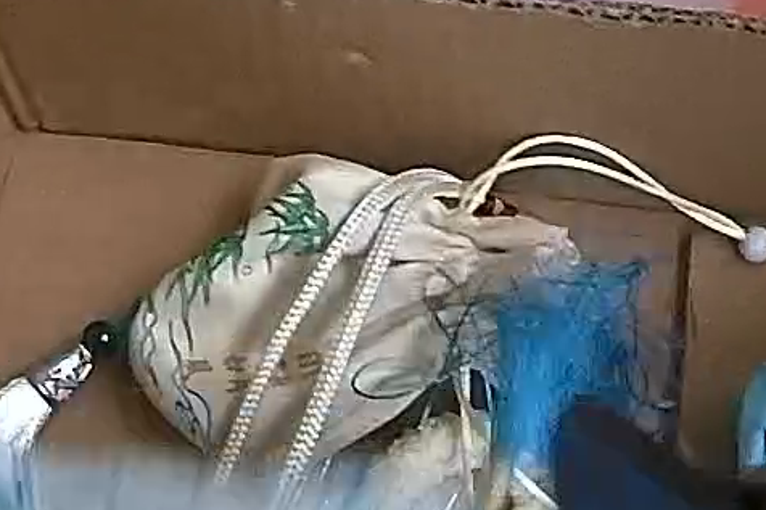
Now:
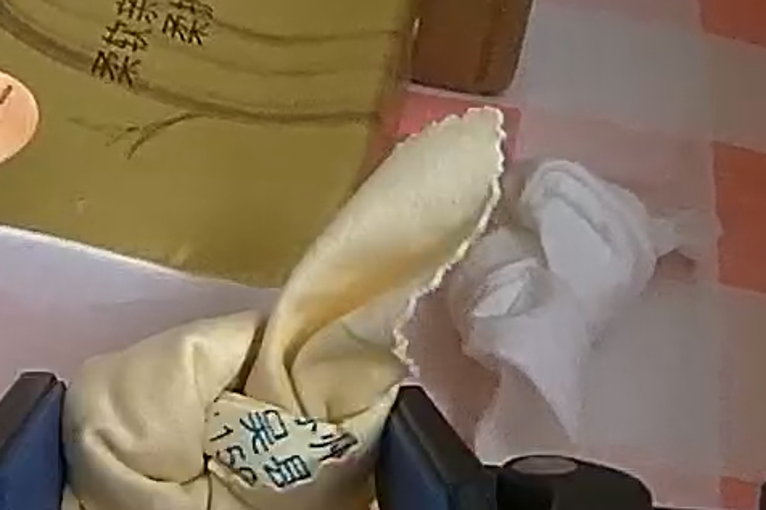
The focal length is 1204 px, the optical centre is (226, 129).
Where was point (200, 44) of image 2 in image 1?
out of view
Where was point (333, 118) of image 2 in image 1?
out of view
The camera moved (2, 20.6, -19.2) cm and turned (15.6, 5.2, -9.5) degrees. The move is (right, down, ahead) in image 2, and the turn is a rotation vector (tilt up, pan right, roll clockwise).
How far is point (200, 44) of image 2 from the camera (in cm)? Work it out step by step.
In image 1: out of view, so can't triangulate
Depth by eye ≈ 24.8 cm
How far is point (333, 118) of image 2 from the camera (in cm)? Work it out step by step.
In image 1: out of view, so can't triangulate
Depth by eye ≈ 23.4 cm
